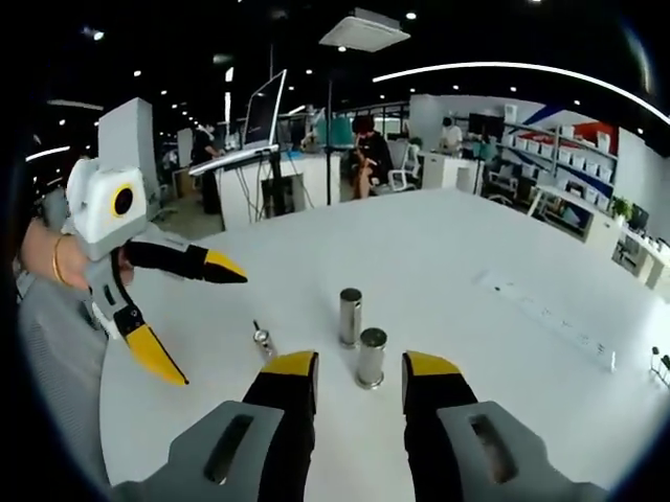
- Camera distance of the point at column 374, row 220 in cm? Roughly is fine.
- The camera is 52 cm from the point at column 374, row 220.
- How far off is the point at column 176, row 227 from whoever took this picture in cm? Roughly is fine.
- I'd estimate 242 cm.
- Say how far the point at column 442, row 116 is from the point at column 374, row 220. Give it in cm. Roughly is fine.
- Roughly 561 cm in a straight line.
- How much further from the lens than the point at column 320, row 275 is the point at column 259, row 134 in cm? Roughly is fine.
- Estimated 27 cm.
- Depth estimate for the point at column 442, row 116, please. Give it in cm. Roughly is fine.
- Somewhere near 440 cm.
